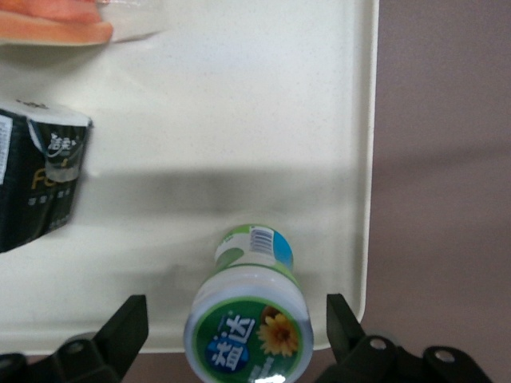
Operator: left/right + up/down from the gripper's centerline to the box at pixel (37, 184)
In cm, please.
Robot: 10.2 to the left, then 5.7 up
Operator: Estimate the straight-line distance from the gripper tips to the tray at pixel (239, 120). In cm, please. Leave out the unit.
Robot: 10.2
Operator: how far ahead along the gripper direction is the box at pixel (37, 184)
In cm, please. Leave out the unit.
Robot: 0.5
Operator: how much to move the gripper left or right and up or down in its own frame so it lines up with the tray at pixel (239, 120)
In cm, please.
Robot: 0.2 to the left, then 9.2 up
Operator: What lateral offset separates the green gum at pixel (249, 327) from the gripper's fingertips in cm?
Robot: 0.6 to the right
